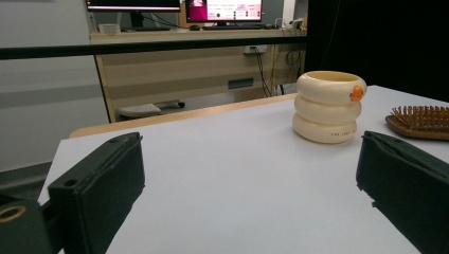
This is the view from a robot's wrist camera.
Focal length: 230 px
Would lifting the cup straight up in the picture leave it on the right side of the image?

yes

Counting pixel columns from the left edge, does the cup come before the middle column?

no

